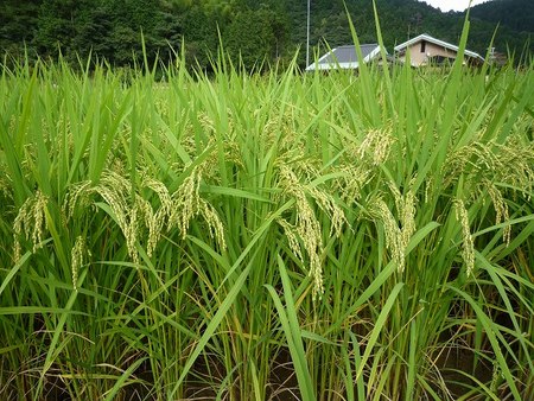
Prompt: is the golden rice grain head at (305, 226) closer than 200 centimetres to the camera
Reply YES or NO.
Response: YES.

